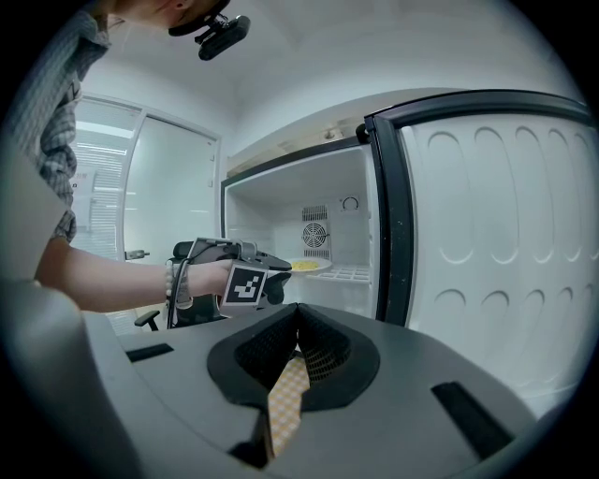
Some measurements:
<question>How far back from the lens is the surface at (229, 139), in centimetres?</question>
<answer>157.3 centimetres</answer>
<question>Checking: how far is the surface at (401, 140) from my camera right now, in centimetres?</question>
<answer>12.8 centimetres</answer>
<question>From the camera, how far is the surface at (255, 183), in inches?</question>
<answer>13.6 inches</answer>
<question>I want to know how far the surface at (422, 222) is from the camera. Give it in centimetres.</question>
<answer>12.4 centimetres</answer>
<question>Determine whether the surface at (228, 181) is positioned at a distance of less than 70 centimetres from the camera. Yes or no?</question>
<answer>Yes</answer>
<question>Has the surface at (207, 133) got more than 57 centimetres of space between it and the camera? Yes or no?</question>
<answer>Yes</answer>
